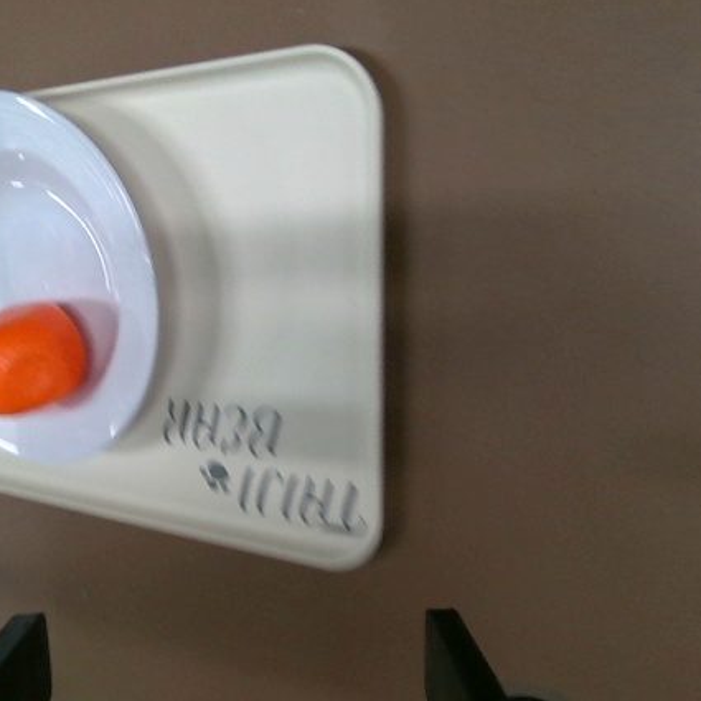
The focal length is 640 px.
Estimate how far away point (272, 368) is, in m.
0.354
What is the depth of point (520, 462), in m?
0.307
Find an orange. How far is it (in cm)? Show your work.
Location: (18, 360)
Opposite edges: (2, 310), (35, 407)
Size in pixels = √((35 − 2)² + (407 − 310)²) = 102 px
Real size ≈ 6.0 cm
Distance = focal length × real size / size in pixels = 640 × 6.0 / 102 = 37.6 cm
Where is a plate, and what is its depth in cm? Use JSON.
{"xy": [10, 211], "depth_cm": 41.1}
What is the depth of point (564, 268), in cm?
27.5
